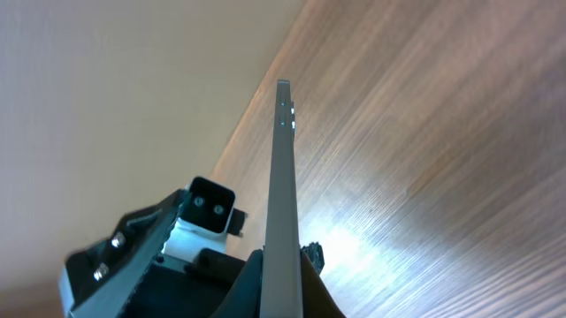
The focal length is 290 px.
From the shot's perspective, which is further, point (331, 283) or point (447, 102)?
point (331, 283)

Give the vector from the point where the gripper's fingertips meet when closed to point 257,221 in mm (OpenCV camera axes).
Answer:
(-49, 103, 534)

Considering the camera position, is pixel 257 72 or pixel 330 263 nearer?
pixel 330 263

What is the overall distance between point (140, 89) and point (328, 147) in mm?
347

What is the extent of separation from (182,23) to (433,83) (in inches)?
15.46

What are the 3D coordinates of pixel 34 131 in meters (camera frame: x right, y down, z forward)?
(-0.400, -0.044, 0.462)

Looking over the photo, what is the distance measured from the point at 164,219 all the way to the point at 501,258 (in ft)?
1.217

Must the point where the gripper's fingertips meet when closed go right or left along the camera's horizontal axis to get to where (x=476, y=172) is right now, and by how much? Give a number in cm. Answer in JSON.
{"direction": "right", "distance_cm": 23.9}

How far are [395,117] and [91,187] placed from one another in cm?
60.3

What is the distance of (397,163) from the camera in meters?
0.416

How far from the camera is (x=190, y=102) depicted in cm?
57.8

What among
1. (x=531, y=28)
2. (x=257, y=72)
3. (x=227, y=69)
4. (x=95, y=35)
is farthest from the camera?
(x=257, y=72)

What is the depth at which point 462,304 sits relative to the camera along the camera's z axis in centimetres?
35.1

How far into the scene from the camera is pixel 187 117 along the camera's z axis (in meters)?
0.602

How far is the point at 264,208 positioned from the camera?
0.613 metres

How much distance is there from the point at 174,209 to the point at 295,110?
44.1 centimetres

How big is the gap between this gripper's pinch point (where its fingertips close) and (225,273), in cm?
12.9

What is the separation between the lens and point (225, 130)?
26.87 inches

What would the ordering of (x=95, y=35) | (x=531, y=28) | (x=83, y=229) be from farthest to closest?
(x=83, y=229), (x=95, y=35), (x=531, y=28)

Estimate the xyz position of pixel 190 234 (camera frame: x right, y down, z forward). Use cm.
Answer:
(-7.1, 6.1, 22.8)

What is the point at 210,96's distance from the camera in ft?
1.947

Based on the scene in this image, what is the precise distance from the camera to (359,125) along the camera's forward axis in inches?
18.17

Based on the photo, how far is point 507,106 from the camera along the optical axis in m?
0.327

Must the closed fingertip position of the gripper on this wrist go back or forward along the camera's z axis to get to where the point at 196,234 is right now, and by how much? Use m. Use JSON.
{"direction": "forward", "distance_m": 0.136}

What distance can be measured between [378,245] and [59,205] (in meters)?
0.625

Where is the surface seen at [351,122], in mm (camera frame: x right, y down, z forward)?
(118, -59, 472)

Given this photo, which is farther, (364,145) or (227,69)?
(227,69)
